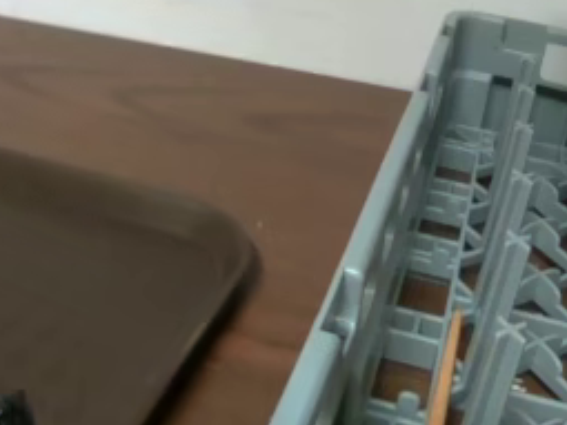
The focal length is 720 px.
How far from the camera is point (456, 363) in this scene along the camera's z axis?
333mm

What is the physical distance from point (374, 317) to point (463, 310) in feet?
0.283

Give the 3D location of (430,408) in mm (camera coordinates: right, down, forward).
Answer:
(61, 81, 295)

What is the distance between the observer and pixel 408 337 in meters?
0.335

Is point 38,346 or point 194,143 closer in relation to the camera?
point 38,346

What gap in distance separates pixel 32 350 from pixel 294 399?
0.182 metres

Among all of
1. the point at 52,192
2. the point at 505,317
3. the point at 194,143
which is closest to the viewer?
the point at 505,317

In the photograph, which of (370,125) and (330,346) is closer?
(330,346)

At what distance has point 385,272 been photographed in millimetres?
304

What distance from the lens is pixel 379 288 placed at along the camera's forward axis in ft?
0.939

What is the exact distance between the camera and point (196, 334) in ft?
1.127

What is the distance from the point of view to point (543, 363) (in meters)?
0.320

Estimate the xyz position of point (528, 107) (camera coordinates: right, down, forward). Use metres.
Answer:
(0.166, -0.070, 0.468)

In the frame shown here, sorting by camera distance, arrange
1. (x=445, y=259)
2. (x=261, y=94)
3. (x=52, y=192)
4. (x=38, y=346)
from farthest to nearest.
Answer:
1. (x=261, y=94)
2. (x=52, y=192)
3. (x=445, y=259)
4. (x=38, y=346)

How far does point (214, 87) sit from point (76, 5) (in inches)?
6.02

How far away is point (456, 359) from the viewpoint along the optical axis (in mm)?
333

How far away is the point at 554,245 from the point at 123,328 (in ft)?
0.781

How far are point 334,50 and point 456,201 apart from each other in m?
0.214

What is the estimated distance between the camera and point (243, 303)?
1.228 ft

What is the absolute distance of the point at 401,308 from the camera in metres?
0.351

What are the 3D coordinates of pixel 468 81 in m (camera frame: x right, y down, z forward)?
(0.129, -0.091, 0.485)

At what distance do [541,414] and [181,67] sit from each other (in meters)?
0.420
